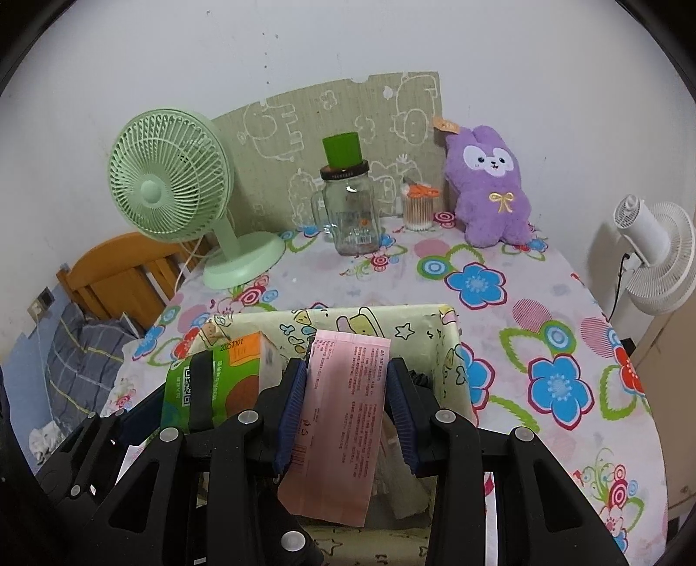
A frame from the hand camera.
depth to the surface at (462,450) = 0.061 m
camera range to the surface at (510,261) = 0.340 m
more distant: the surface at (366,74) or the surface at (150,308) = the surface at (150,308)
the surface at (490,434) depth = 0.072 m
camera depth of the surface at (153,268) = 0.619 m
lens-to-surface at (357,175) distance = 0.343 m
